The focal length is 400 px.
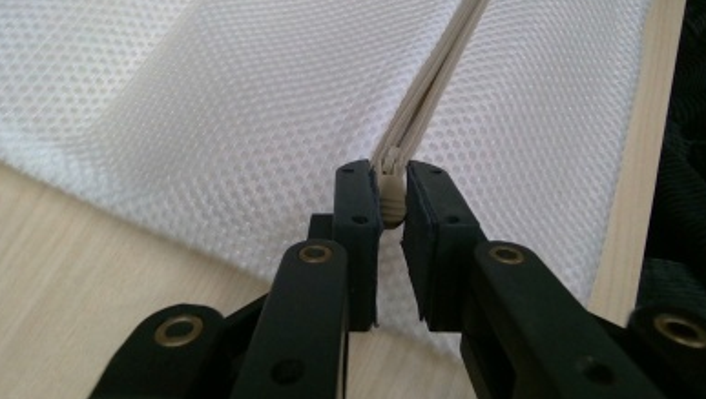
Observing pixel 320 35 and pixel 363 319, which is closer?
pixel 363 319

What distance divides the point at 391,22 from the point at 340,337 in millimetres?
161

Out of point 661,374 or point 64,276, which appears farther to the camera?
point 64,276

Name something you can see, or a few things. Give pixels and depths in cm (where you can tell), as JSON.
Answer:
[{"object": "zipper", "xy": [440, 66], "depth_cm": 17.3}, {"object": "mesh", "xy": [201, 113]}]

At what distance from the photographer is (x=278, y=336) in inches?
2.21

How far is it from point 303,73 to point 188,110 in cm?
4.8

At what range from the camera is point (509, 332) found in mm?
60

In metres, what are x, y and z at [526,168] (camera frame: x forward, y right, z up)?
(0.166, 0.074, 0.013)

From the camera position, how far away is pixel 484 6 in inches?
7.50

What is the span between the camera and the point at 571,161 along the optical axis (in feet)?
0.562

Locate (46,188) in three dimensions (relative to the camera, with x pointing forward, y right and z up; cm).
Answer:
(14.2, -10.9, 0.4)

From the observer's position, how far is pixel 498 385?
0.224 ft

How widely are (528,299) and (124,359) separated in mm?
60

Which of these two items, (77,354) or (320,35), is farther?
(320,35)

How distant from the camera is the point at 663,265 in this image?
190mm

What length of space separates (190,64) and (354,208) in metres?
0.117

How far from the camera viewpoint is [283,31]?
6.76 inches

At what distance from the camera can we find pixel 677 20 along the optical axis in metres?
0.210
